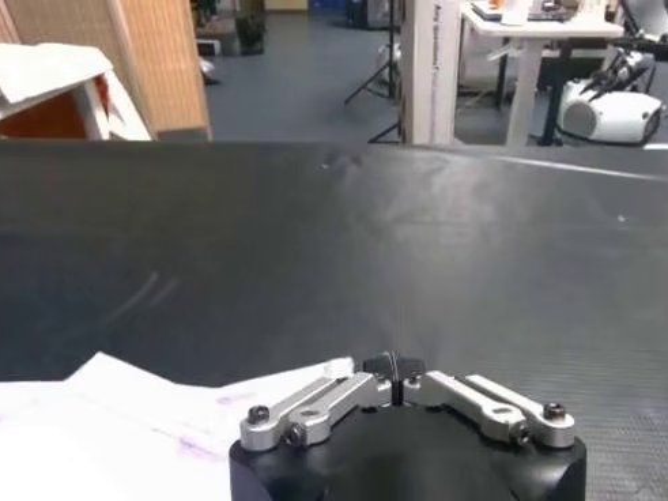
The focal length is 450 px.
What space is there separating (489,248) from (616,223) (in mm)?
121

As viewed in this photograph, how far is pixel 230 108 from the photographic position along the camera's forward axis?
3.232 metres

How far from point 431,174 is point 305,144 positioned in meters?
0.160

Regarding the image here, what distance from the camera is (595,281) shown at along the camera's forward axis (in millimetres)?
302

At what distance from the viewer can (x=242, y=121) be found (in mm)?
3007

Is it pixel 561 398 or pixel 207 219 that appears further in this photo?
pixel 207 219

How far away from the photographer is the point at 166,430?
0.224m

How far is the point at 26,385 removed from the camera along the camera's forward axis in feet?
0.798

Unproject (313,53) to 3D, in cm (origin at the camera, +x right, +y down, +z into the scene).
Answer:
(-19.8, -197.3, 454.2)

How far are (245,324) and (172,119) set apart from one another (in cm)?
256.9

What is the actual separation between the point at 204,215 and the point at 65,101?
3.200ft

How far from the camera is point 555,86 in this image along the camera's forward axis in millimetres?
1960

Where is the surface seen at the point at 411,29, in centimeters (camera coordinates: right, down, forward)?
(20.0, -56.7, 114.0)

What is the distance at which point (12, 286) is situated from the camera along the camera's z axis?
341 millimetres

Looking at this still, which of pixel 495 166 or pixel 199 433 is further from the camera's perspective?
pixel 495 166

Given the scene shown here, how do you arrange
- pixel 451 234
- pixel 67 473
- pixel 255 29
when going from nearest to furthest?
pixel 67 473 < pixel 451 234 < pixel 255 29

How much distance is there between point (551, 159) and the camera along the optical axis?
1.514ft

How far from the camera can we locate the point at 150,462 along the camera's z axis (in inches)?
8.29

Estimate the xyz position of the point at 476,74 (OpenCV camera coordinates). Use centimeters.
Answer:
(103.6, -127.6, 317.9)

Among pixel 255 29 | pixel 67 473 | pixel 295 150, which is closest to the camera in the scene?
pixel 67 473

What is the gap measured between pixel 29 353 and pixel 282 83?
3.715m

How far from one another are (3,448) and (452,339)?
23.1cm

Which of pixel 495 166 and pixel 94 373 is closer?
pixel 94 373
